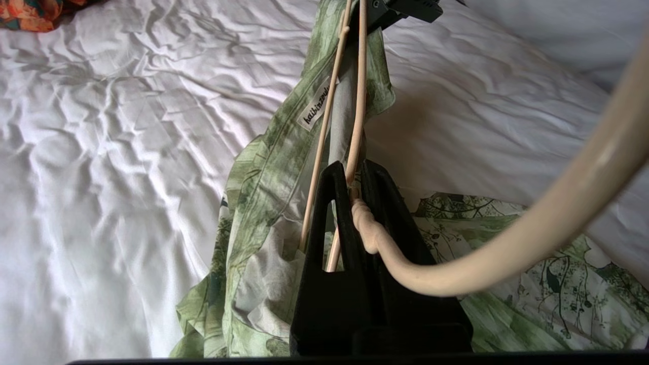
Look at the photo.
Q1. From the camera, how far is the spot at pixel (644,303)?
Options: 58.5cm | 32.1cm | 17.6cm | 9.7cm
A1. 32.1cm

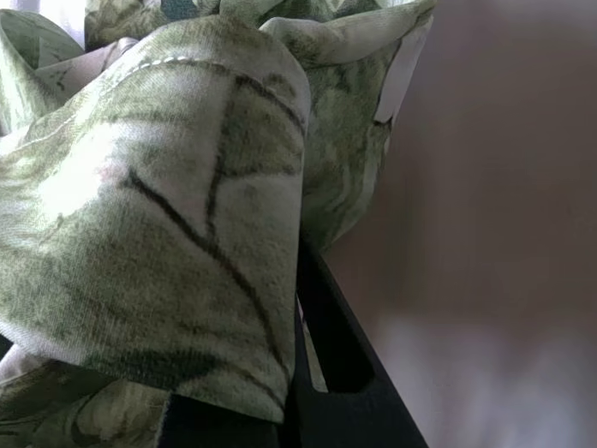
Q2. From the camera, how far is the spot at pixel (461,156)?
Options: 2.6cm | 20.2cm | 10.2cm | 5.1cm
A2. 20.2cm

